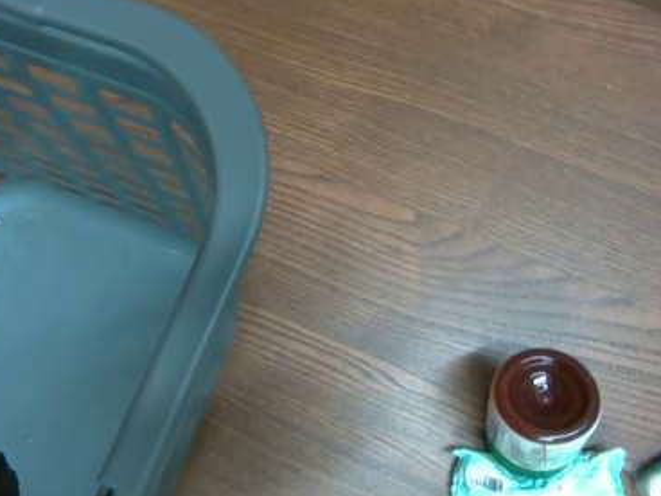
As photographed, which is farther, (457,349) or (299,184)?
(299,184)

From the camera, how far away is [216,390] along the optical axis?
0.45 m

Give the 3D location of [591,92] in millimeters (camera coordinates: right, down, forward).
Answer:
(223, -132, 507)

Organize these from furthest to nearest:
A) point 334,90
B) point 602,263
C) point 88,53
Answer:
point 334,90 > point 602,263 > point 88,53

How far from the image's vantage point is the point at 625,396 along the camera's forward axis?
449 mm

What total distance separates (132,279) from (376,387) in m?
0.21

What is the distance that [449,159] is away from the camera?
493 millimetres

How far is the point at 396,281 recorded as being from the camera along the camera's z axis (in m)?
0.47

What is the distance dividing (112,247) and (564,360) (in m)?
0.34

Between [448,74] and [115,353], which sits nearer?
[115,353]

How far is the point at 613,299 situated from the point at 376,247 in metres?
0.19

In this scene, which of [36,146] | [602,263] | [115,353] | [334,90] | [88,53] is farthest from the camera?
[334,90]

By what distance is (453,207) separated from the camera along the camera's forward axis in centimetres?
48.4

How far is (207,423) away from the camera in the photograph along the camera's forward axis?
44.3 centimetres

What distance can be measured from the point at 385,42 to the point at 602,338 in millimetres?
307

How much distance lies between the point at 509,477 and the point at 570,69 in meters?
0.34

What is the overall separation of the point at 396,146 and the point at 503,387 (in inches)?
8.76

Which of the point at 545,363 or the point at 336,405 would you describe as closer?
the point at 545,363

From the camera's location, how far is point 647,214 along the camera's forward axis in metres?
0.48

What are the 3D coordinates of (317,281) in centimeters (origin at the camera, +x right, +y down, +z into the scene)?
(-1.1, 2.7, 46.9)

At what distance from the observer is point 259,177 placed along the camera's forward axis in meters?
0.20

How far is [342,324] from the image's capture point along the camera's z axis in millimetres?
462

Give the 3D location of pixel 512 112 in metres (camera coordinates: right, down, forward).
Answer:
(0.154, -0.114, 0.503)
